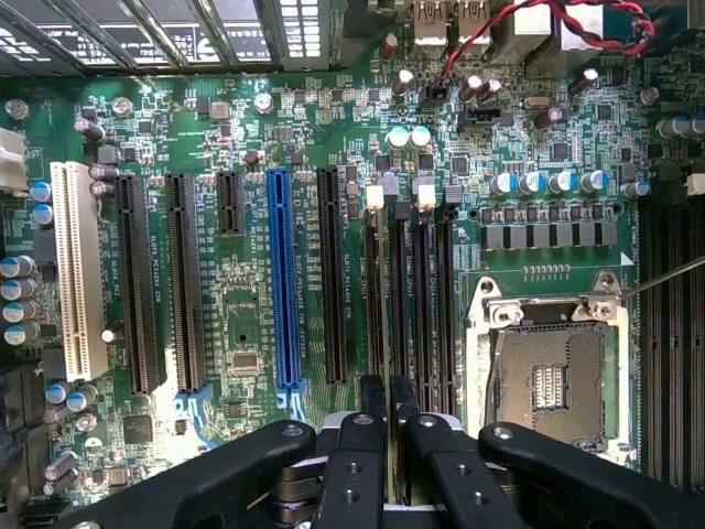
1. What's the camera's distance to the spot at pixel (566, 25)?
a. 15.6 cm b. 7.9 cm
a.
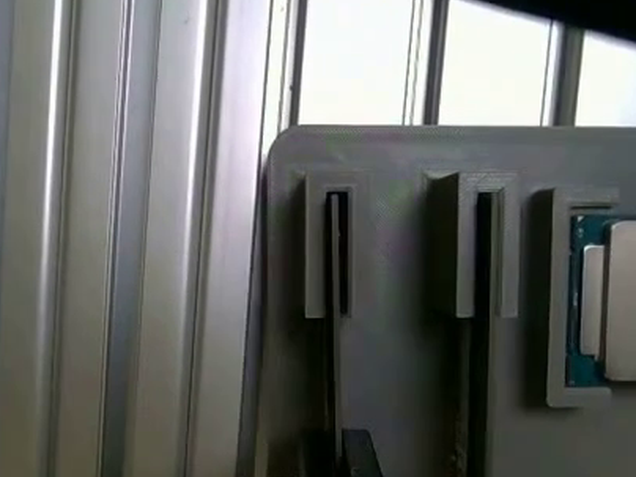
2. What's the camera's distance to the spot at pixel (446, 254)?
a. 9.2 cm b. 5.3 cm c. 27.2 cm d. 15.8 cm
d.
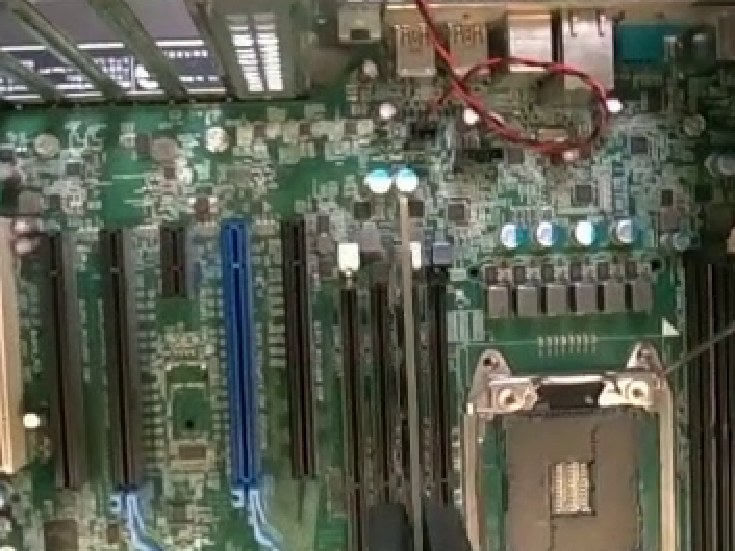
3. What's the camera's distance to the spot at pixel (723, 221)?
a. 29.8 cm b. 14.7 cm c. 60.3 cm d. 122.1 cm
a.
